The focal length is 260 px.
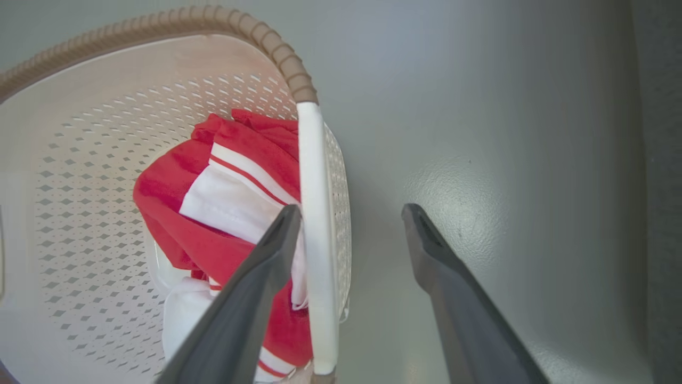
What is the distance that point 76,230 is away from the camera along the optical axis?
0.223 m

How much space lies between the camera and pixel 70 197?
22.5cm

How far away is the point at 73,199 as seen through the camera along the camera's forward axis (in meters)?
0.226
